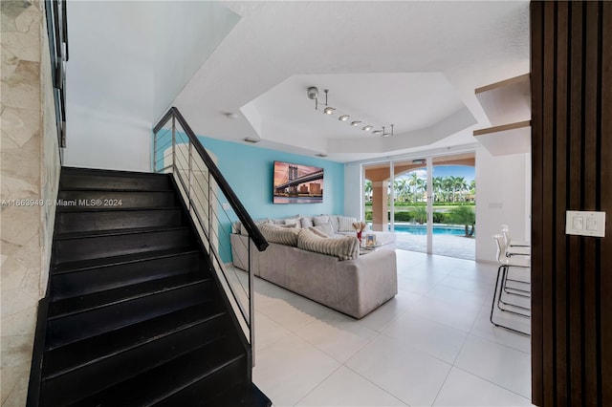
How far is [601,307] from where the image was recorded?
116cm

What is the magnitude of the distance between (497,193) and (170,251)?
550cm

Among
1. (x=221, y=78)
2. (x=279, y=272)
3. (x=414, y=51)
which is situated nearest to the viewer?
(x=414, y=51)

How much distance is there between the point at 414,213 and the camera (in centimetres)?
634

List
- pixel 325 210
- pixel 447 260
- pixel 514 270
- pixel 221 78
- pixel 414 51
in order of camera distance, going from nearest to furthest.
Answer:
pixel 414 51 → pixel 221 78 → pixel 514 270 → pixel 447 260 → pixel 325 210

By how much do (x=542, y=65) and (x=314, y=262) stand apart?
248 centimetres

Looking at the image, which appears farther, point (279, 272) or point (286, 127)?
point (286, 127)

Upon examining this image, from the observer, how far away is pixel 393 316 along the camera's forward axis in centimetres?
253

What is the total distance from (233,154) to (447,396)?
15.2 feet

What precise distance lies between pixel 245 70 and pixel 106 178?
1762 millimetres

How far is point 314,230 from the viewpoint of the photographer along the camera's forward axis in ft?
11.8

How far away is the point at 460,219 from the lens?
5770 mm

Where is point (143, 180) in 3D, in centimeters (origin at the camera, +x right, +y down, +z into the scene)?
(-177, -26, 256)

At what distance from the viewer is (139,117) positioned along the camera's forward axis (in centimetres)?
371

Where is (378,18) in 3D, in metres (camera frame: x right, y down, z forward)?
(0.47, -1.21, 1.53)

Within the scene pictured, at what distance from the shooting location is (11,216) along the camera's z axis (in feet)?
2.87

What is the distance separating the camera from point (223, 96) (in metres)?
2.76

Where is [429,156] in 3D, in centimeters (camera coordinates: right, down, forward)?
(298, -114, 564)

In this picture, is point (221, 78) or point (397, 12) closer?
point (397, 12)

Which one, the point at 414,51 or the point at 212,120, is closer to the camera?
the point at 414,51

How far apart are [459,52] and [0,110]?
2.68 meters

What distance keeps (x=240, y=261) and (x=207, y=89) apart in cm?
293

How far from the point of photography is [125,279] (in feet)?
5.50
